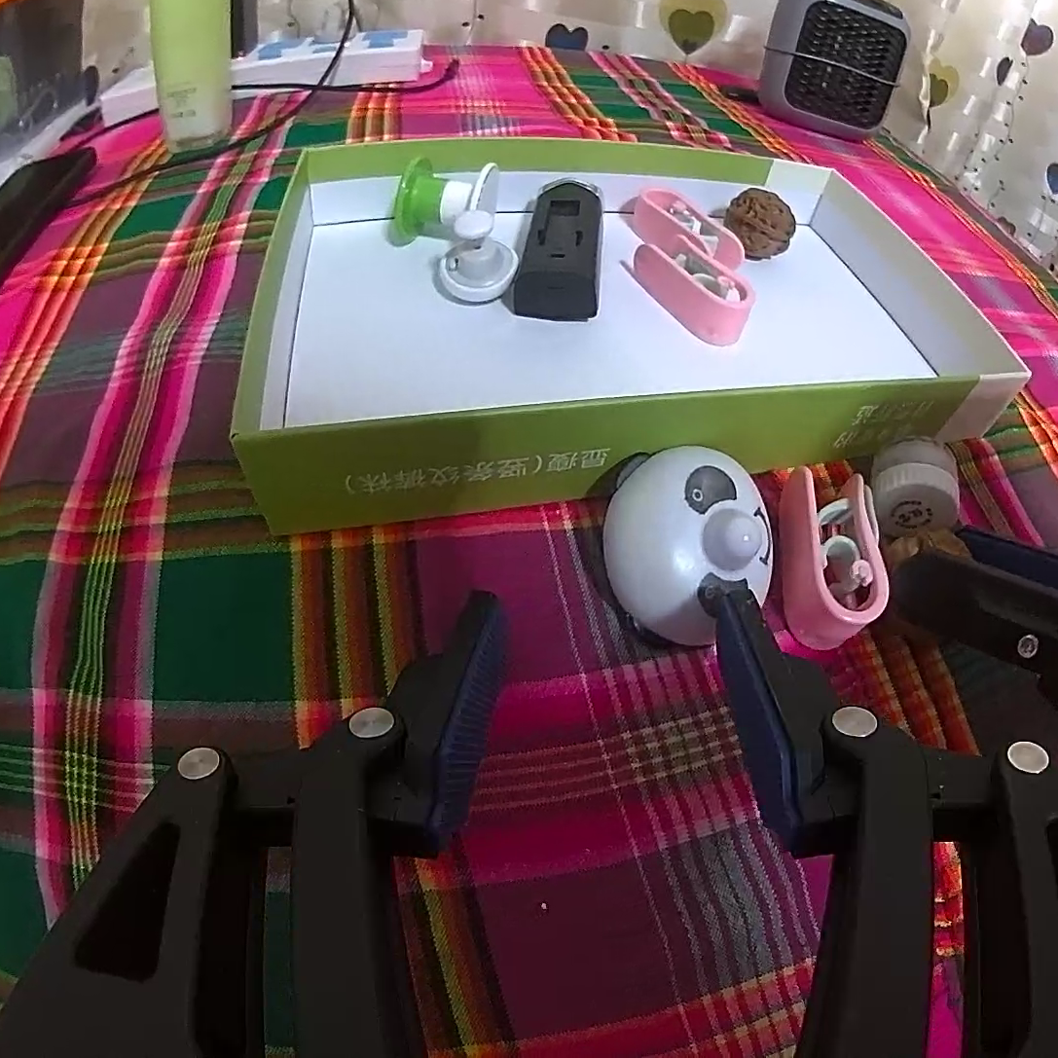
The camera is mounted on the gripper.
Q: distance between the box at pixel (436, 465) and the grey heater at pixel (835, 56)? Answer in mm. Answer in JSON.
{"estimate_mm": 445}
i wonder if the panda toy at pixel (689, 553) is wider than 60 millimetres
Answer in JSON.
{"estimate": false}
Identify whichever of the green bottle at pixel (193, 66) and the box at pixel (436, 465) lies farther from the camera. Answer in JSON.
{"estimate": "green bottle"}
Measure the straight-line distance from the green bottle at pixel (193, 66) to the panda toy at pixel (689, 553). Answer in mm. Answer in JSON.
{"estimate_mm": 342}
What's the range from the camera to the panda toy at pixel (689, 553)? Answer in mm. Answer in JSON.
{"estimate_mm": 123}
